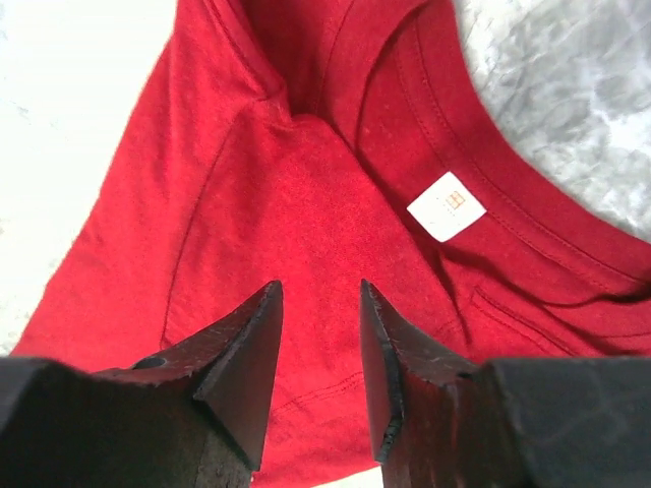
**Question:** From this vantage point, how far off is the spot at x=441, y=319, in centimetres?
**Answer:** 20.6

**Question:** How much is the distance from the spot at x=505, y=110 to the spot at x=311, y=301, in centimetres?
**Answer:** 13.9

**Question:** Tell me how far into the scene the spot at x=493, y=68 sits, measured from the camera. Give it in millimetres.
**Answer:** 160

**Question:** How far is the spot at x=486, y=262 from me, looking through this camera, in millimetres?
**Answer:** 194

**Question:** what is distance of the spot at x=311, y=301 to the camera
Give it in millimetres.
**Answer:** 231

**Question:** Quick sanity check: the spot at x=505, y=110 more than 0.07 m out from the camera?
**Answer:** Yes

